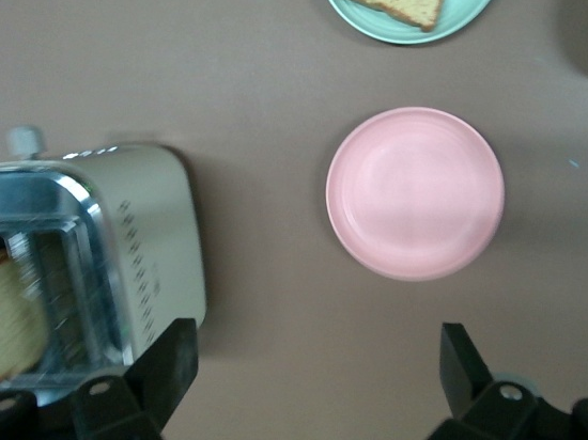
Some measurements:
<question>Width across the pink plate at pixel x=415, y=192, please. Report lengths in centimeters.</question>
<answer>20.2</answer>
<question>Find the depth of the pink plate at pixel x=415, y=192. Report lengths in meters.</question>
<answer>0.489</answer>
